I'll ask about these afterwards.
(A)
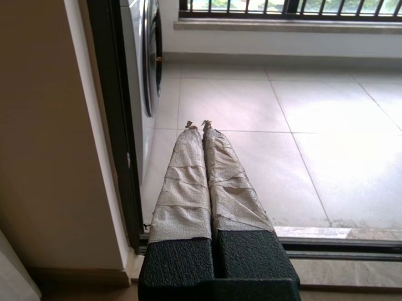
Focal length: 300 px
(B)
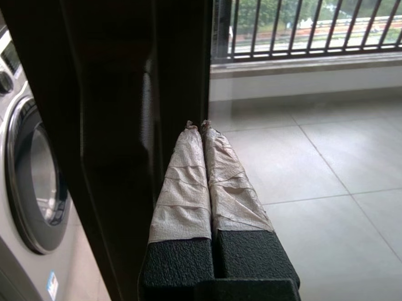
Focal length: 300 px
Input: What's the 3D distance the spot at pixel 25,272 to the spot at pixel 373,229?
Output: ~1.44 metres
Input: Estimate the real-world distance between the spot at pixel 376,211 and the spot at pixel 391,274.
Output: ~0.32 metres
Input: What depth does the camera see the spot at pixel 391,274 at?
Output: ~1.28 metres
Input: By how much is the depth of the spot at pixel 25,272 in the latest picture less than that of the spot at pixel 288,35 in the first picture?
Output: 1.98 metres
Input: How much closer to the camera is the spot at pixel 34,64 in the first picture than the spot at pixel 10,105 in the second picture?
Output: 0.23 metres
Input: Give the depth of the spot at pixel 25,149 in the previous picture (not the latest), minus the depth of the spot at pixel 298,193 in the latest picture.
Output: -0.87 metres
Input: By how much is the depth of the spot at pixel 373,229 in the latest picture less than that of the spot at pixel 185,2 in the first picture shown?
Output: 1.28 metres
